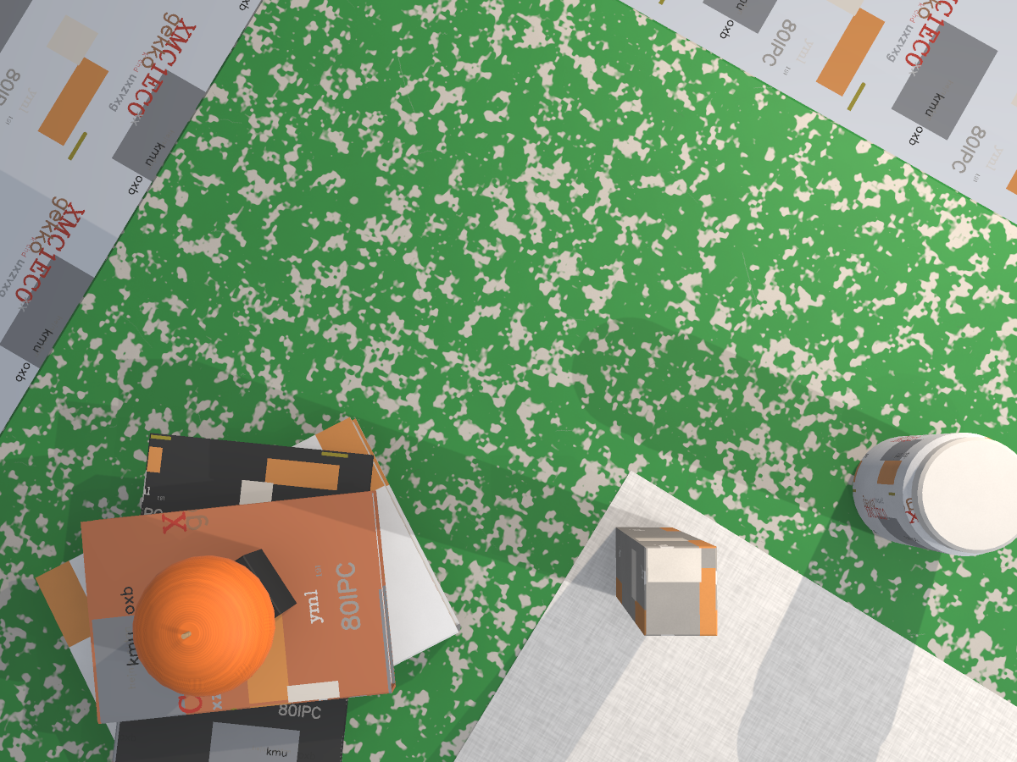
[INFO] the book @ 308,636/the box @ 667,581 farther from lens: The book.
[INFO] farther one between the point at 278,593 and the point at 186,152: The point at 186,152.
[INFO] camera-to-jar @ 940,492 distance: 71.4 cm.
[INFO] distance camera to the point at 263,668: 78.1 cm.
